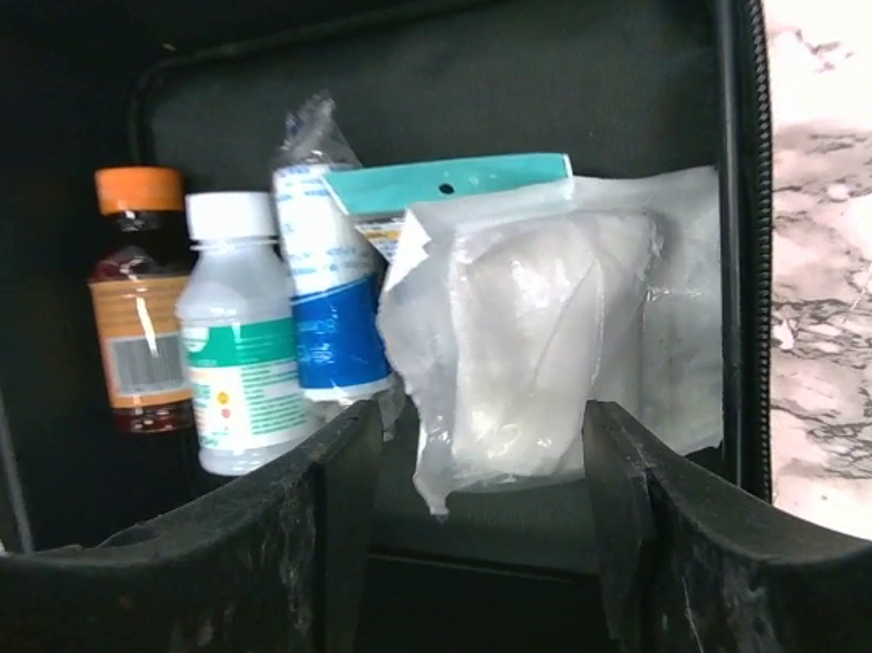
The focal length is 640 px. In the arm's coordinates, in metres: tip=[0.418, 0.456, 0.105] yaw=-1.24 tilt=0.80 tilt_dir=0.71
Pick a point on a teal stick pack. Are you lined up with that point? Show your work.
Teal stick pack: pixel (373, 195)
Spot straight below the gripper: (518, 388)
Offset right in the picture ≈ -0.056 m
Offset up in the picture ≈ 0.054 m
Picture right, in the arm's axes = (cos(yaw), sin(yaw)) = (cos(-1.24), sin(-1.24)) = (0.325, -0.946)
Picture up, in the arm's axes = (-sin(yaw), cos(yaw)) = (0.946, 0.325)
Move = offset right × picture right + offset up × picture up = -0.056 × (0.325, -0.946) + 0.054 × (0.946, 0.325) = (0.033, 0.071) m
Target = tip + move = (0.418, 0.456) + (0.033, 0.071) = (0.451, 0.527) m
Length of the move = √(0.033² + 0.071²) = 0.078 m
Lined up (within 0.02 m)? 0.078 ≥ 0.02, so no
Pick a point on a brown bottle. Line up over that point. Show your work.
Brown bottle: pixel (137, 282)
Spot straight below the gripper: (518, 388)
Offset right in the picture ≈ -0.152 m
Offset up in the picture ≈ 0.026 m
Picture right, in the arm's axes = (cos(yaw), sin(yaw)) = (cos(-1.24), sin(-1.24)) = (0.325, -0.946)
Picture up, in the arm's axes = (-sin(yaw), cos(yaw)) = (0.946, 0.325)
Move = offset right × picture right + offset up × picture up = -0.152 × (0.325, -0.946) + 0.026 × (0.946, 0.325) = (-0.025, 0.152) m
Target = tip + move = (0.418, 0.456) + (-0.025, 0.152) = (0.393, 0.608) m
Length of the move = √((-0.025)² + 0.152²) = 0.154 m
Lined up already (within 0.02 m)? 0.154 ≥ 0.02, so no
